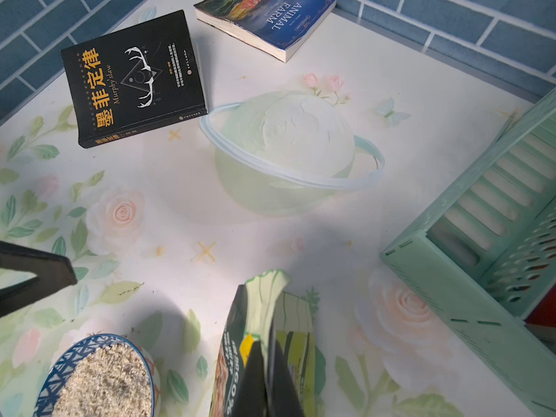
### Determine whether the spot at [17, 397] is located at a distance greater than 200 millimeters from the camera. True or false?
true

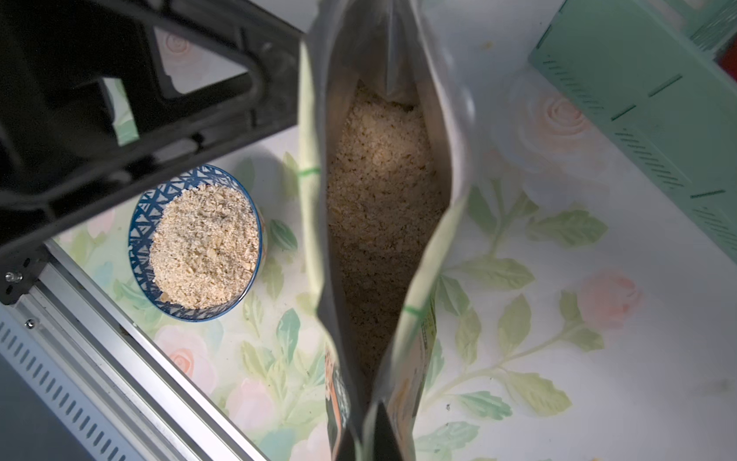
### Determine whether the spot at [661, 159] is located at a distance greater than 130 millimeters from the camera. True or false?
true

